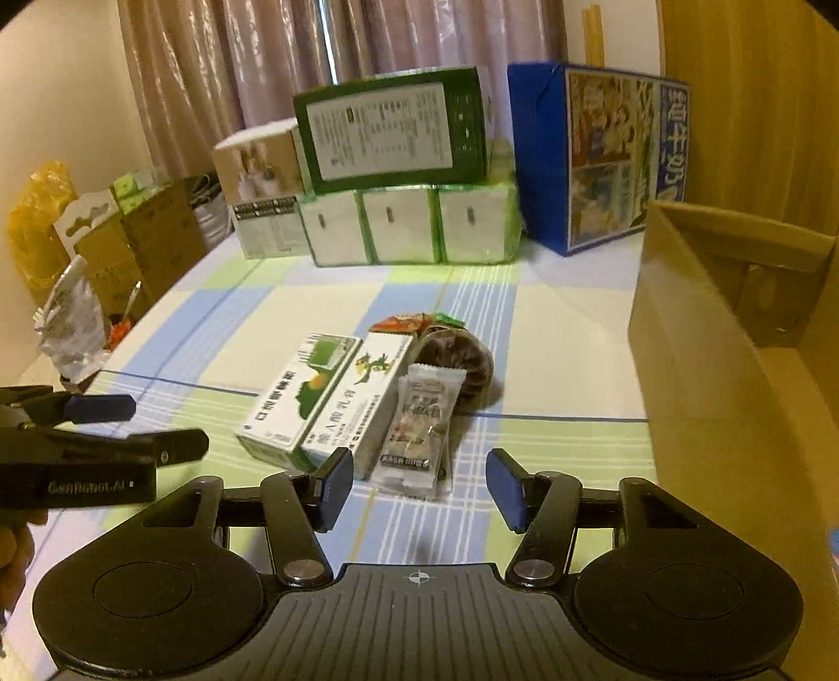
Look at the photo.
- If an object at the centre and the cardboard box located at (735,322) were listed from right to left, would the cardboard box located at (735,322) be listed after or before the centre object?
= before
- Pushing it toward the image centre, which direction does the cardboard box located at (735,322) go: left or right?
= left
